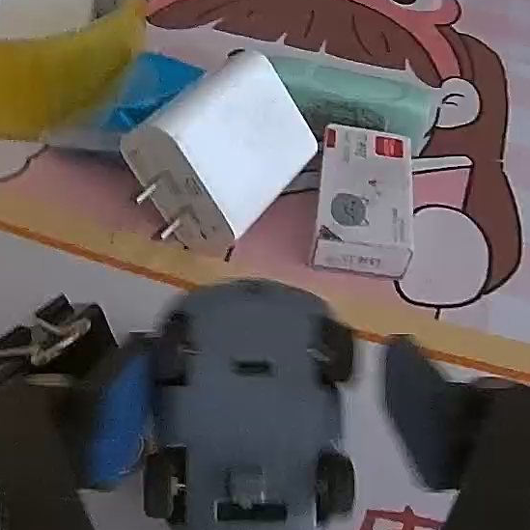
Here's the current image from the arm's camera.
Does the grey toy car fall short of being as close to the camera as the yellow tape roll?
no
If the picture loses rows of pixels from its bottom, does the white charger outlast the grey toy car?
yes
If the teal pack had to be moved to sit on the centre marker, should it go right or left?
left
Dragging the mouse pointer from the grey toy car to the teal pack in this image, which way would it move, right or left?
right
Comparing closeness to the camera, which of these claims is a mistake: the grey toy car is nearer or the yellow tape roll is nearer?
the yellow tape roll is nearer
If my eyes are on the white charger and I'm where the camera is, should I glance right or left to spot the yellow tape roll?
left
